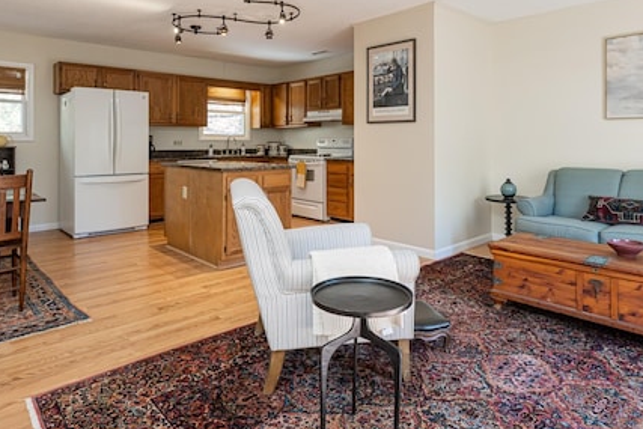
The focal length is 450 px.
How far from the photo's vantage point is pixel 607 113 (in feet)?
14.4

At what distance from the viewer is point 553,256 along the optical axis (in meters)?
2.90

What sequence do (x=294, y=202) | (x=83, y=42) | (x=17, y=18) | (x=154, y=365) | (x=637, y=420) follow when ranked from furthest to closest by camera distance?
(x=294, y=202), (x=83, y=42), (x=17, y=18), (x=154, y=365), (x=637, y=420)

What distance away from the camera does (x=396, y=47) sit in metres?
4.53

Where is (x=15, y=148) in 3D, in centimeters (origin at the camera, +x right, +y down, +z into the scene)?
(-386, -84, 546)

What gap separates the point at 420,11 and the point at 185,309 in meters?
3.46

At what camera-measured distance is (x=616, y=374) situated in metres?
2.33

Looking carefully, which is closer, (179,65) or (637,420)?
(637,420)

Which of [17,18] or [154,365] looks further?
[17,18]

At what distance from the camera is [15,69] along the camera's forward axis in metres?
5.38

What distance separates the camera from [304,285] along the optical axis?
2.02 metres

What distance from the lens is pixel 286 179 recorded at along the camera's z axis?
4419 millimetres

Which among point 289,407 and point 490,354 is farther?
point 490,354

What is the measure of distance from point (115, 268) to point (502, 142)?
4340 millimetres

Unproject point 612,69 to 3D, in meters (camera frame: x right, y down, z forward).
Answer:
(2.76, -1.38, 4.30)

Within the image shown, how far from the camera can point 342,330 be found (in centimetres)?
203

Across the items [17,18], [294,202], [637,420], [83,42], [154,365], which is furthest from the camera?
[294,202]

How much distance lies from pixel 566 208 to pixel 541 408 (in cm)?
280

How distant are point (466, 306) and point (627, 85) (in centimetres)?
280

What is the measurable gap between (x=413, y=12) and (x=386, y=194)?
73.2 inches

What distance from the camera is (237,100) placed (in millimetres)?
7769

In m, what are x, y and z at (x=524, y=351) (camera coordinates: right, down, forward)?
(1.12, 0.75, 2.56)

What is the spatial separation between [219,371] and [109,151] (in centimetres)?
414
